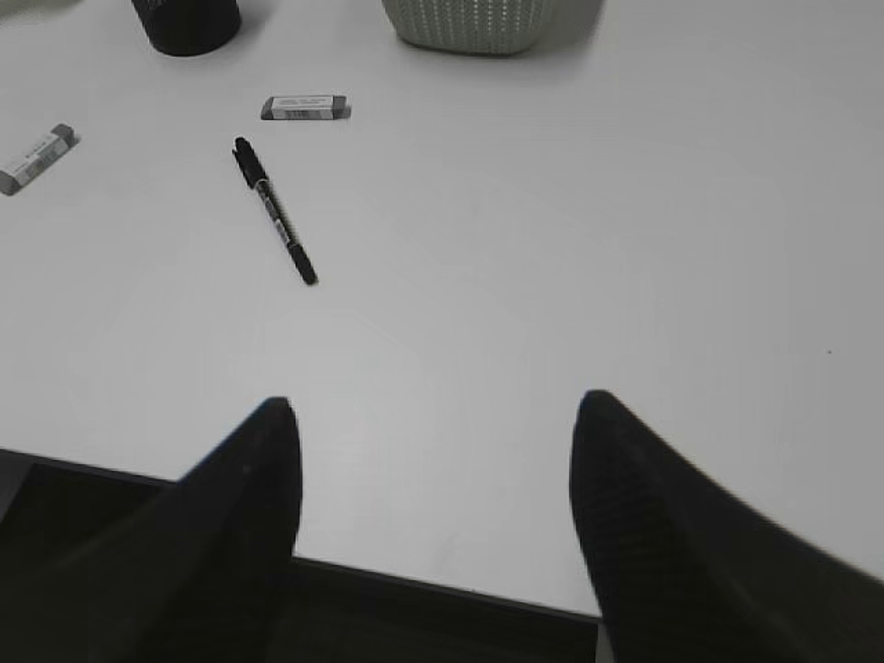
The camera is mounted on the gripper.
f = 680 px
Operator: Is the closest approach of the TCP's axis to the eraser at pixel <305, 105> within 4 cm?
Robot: No.
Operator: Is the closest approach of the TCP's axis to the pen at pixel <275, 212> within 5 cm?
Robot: No.
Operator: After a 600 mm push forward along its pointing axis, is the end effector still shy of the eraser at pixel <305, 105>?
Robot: No.
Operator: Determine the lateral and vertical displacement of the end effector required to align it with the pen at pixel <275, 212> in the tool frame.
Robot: Left 9.9 cm, down 5.3 cm.
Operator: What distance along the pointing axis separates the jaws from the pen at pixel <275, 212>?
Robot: 32.8 cm.
